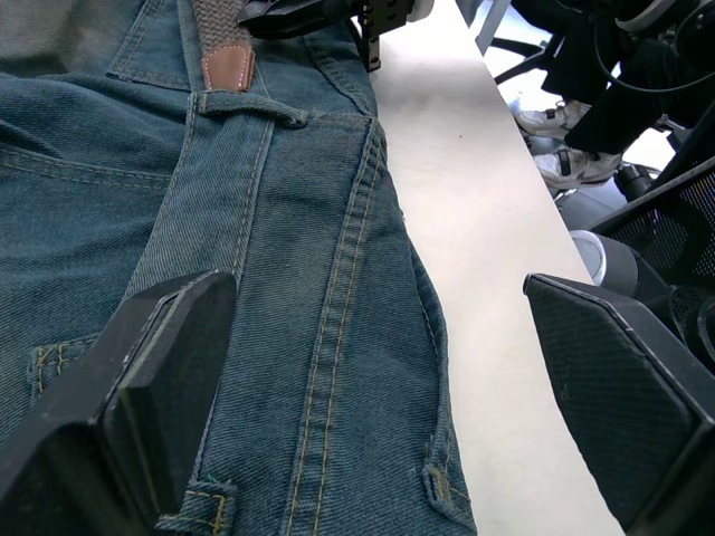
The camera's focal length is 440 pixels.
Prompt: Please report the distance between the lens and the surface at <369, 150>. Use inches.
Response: roughly 8.1 in

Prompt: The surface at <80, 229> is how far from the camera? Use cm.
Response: roughly 16.4 cm

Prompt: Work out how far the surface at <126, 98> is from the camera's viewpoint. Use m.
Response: roughly 0.208 m

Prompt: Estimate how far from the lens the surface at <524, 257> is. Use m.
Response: roughly 0.213 m

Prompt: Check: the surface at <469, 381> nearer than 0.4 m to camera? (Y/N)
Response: Y

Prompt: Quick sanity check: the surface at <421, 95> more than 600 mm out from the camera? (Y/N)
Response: N

